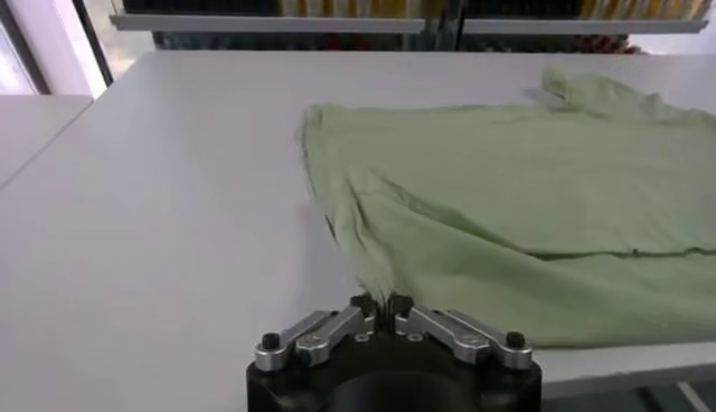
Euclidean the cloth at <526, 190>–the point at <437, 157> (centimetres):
9.1
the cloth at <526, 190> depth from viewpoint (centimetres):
33.9
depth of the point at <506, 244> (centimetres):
27.9
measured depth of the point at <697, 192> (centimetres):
33.6
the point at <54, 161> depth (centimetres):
34.5
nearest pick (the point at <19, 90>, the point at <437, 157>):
point at <437, 157>
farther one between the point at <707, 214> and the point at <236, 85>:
point at <236, 85>
